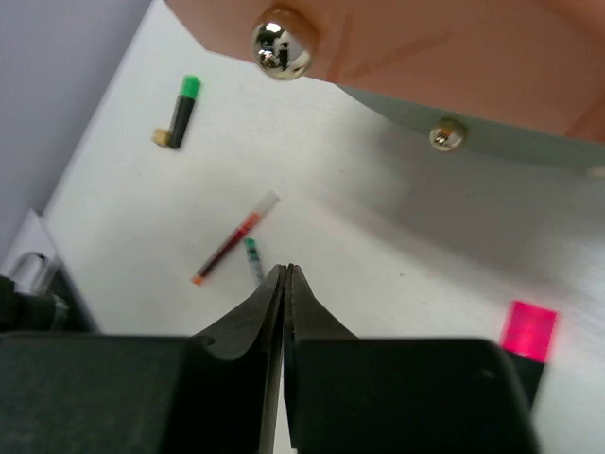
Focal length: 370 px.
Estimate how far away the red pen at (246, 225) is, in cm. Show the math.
Actual size ≈ 14.1 cm
Opposite edges: (194, 283), (276, 194)
Apparent size = √((276 - 194)² + (283 - 194)²) = 121 px
Depth = focal length · actual size / apparent size = 370 · 14.1 / 121 = 43.1 cm
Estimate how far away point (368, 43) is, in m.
0.11
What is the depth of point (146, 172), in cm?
55.1
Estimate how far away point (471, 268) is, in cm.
26.8
